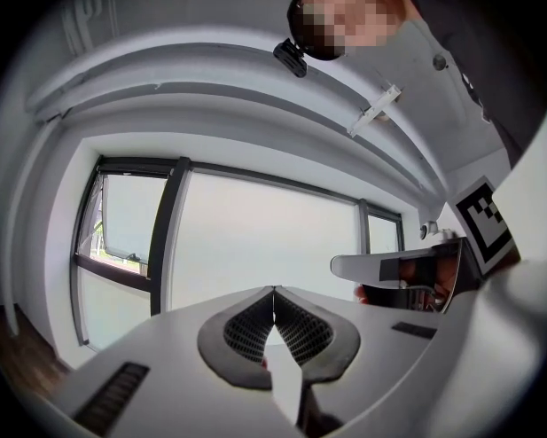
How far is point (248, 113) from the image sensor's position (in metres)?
0.71

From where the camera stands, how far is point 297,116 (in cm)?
72.2

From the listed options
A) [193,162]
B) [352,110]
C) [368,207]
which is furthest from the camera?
[368,207]

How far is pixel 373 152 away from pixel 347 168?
0.34 m

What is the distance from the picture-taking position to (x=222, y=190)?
93.7cm

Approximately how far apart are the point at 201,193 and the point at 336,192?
1.13 m

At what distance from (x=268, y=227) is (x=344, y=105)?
924mm

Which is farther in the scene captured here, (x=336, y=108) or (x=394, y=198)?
(x=394, y=198)

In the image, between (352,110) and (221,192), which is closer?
(352,110)

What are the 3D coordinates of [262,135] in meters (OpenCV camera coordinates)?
(-0.063, -0.499, 0.721)

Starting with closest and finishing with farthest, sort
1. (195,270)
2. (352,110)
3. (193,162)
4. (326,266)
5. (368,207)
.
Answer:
(352,110)
(195,270)
(193,162)
(326,266)
(368,207)

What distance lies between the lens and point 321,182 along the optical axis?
1022 mm

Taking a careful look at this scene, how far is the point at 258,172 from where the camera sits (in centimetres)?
96.9

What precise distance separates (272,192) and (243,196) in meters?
0.23

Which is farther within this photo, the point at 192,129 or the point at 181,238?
the point at 181,238

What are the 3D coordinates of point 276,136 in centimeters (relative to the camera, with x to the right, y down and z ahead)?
(1.6, -51.1, 74.7)

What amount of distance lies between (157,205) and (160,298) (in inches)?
25.02

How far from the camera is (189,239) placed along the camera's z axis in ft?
2.62

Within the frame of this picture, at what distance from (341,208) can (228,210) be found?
1042 mm

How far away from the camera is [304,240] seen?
3.419 feet

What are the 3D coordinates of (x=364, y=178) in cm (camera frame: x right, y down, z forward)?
(72.4, -32.3, 92.0)

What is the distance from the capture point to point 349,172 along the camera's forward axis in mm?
874

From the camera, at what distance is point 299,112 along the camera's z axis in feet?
2.27
